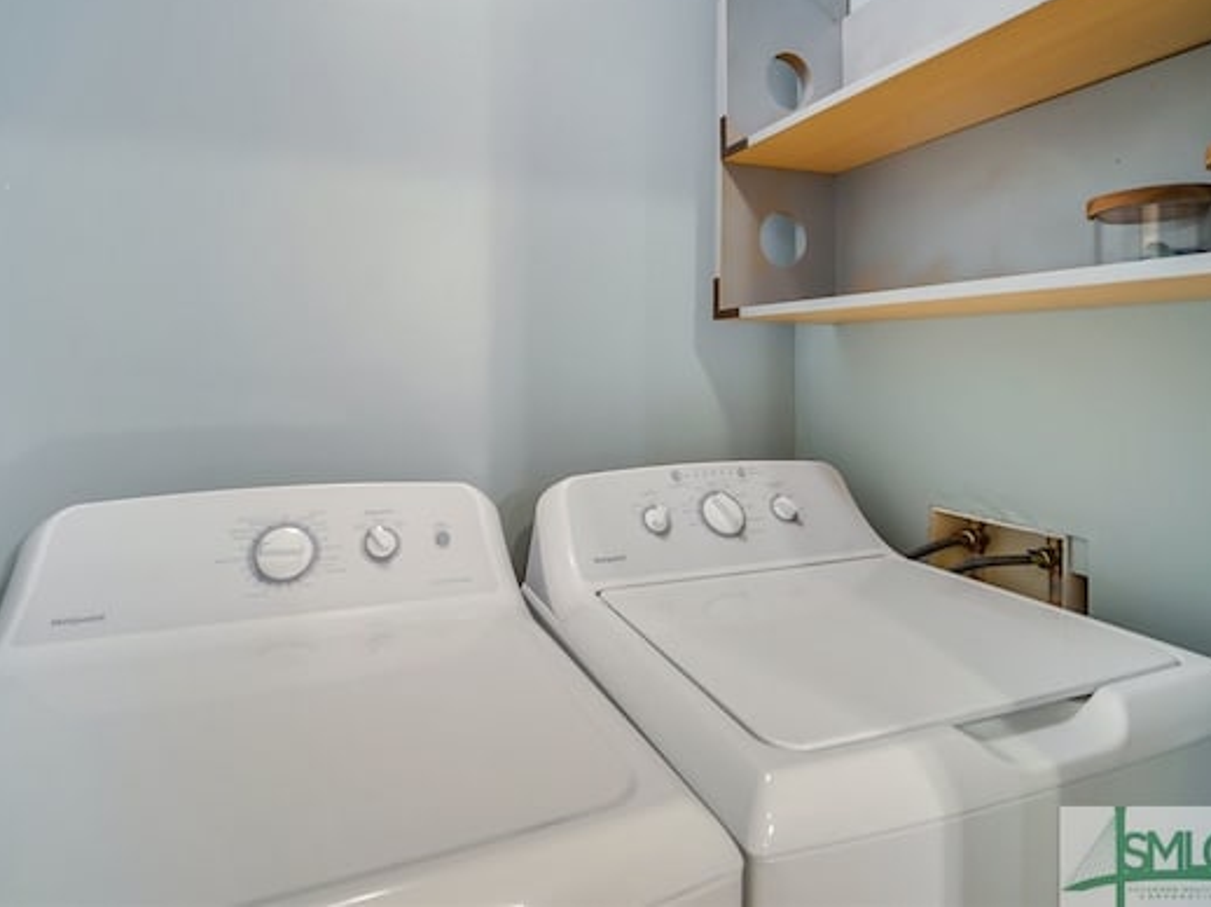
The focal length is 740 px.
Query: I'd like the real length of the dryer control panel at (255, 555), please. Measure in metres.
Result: 0.603 m
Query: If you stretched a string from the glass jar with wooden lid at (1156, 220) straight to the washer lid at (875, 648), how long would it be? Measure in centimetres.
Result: 55.4 cm
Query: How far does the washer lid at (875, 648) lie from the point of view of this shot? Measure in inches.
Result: 30.8 in
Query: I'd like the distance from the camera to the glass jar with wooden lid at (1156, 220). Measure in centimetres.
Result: 80.0 cm
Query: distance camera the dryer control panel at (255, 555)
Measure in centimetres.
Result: 90.4 cm
